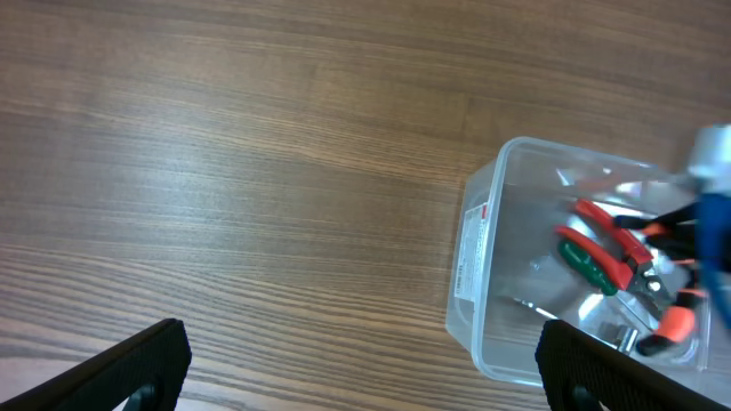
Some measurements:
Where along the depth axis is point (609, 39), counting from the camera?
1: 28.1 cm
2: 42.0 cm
2

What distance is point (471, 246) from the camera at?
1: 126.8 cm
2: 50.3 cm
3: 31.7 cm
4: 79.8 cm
3

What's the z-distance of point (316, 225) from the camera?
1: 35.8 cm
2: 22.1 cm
1

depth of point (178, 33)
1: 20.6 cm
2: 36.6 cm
2

